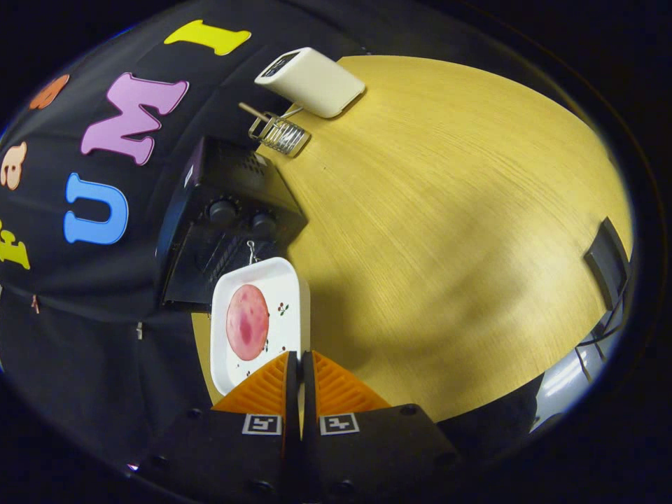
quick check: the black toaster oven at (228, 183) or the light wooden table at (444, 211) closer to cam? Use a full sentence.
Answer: Comparing how far the black toaster oven at (228, 183) and the light wooden table at (444, 211) are from the camera, the nearer is the light wooden table.
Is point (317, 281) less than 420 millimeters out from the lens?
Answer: yes
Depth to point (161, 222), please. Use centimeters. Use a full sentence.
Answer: The distance between the lens and point (161, 222) is 70.6 centimeters.
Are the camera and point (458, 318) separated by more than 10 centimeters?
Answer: yes
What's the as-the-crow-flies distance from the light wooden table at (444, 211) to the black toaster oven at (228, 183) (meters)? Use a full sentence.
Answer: The light wooden table at (444, 211) and the black toaster oven at (228, 183) are 0.263 meters apart.
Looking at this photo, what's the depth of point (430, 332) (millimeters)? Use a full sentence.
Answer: Point (430, 332) sits 207 millimeters from the camera.
